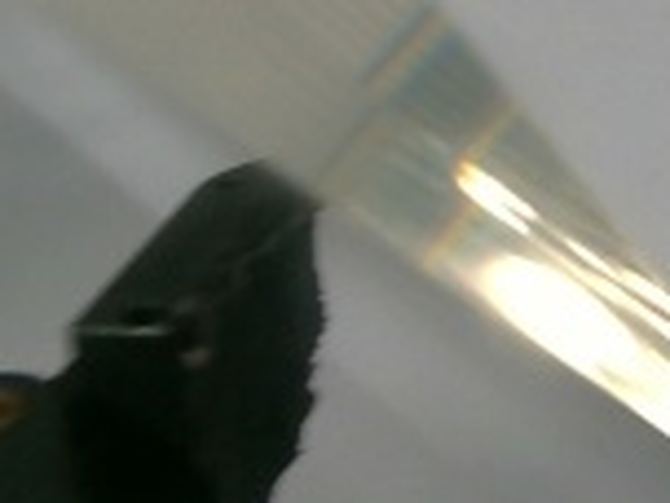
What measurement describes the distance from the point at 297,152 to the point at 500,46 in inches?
2.78

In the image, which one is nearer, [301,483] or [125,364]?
[125,364]

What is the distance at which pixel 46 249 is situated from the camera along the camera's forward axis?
0.261m

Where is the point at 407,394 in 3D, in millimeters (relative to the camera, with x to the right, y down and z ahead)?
(17, 31, 214)

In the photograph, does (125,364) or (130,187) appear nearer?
(125,364)

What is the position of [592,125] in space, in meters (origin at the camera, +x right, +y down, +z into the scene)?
(0.071, -0.035, 0.256)

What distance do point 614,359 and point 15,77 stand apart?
203 millimetres

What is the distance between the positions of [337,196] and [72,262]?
0.221 feet

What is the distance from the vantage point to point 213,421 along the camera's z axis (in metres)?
0.070

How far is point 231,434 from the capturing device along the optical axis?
0.072 metres

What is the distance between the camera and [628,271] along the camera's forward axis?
22.3 centimetres

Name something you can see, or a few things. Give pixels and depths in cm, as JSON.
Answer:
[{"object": "ruler", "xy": [548, 289], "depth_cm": 22.4}]

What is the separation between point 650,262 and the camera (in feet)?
0.734

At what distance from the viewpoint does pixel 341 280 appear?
0.237 m

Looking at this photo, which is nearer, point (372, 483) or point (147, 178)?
point (372, 483)

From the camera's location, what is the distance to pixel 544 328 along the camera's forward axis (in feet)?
0.714

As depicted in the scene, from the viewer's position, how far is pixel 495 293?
0.226m
